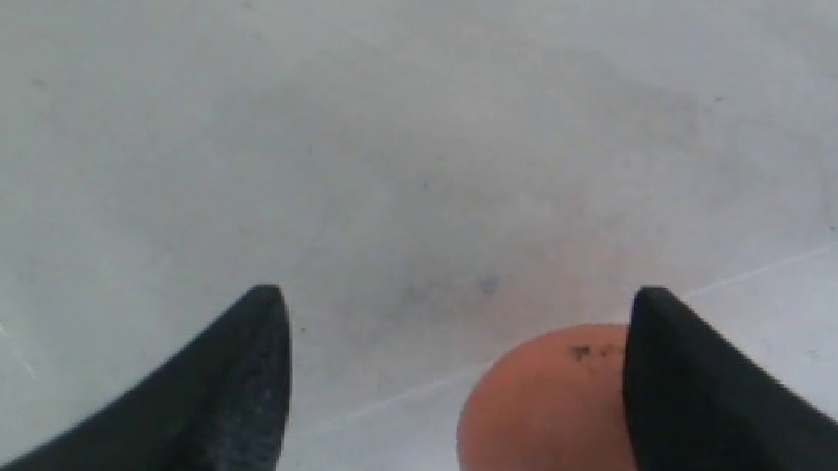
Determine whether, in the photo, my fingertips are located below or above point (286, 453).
above

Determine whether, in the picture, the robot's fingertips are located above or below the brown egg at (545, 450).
above

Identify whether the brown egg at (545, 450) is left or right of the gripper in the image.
right

